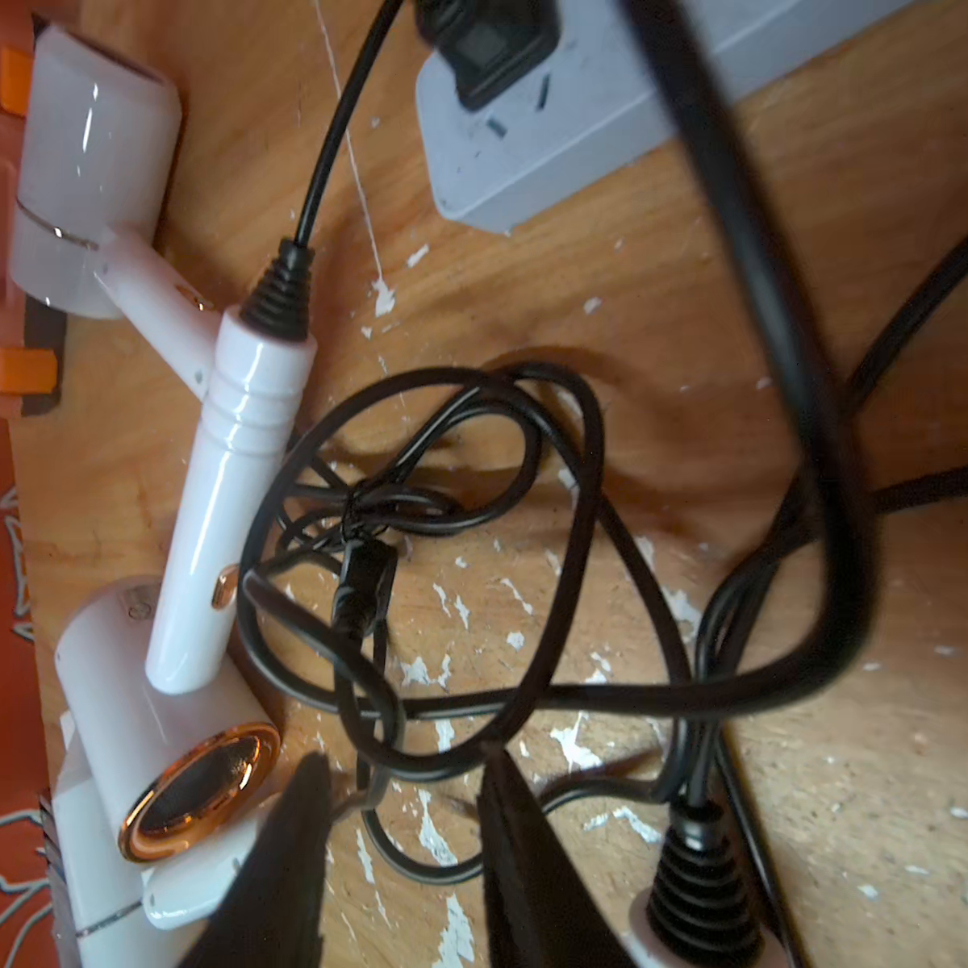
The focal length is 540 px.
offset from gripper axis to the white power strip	Right by 3.8 cm and up by 10.0 cm.
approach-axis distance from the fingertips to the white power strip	8.4 cm.
